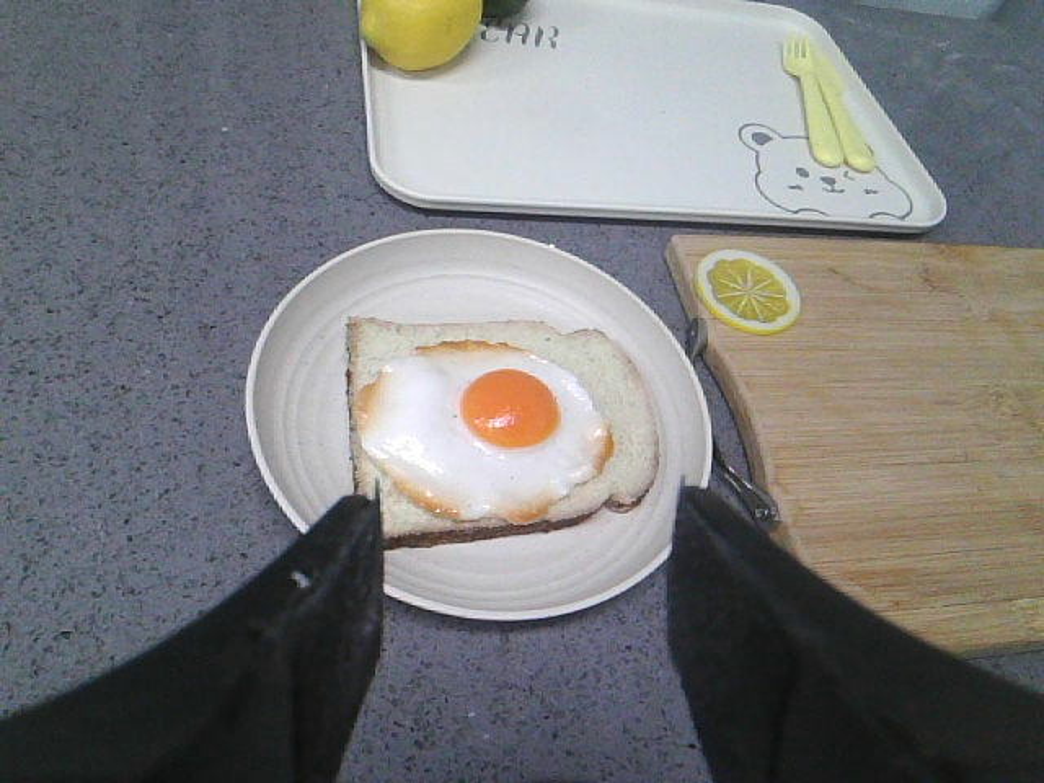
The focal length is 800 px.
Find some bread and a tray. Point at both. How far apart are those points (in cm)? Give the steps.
Bread: pixel (589, 354), depth ≈ 37.4 cm
Tray: pixel (654, 110), depth ≈ 55.2 cm
Gap in the image plane ≈ 17.9 cm
Depth gap = 55.2 - 37.4 = 17.8 cm
Total distance = sqrt(gap in the image plane^2 + depth gap^2) = sqrt(17.9^2 + 17.8^2) = 25.2 cm
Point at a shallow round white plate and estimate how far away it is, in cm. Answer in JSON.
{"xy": [426, 276], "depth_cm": 39.7}
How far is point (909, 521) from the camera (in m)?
0.360
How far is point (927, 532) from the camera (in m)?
0.358
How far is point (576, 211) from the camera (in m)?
0.456
